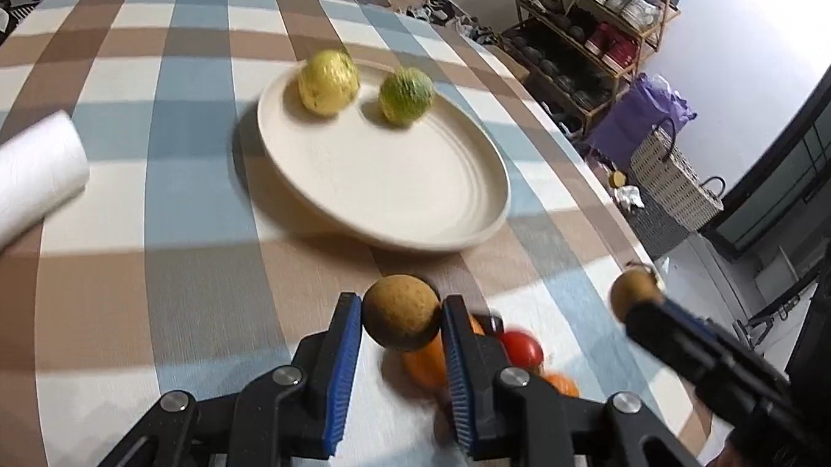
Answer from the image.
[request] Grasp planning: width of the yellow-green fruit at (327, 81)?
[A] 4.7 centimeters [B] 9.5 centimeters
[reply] [A]
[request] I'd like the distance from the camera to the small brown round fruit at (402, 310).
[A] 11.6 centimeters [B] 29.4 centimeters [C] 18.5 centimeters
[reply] [A]
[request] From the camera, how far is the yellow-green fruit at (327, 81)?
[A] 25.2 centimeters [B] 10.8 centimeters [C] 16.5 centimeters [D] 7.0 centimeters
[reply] [A]
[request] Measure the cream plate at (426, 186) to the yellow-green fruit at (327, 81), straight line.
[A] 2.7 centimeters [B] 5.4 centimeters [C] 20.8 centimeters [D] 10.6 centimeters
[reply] [D]
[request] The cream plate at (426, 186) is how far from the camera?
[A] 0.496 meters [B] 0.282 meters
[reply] [B]
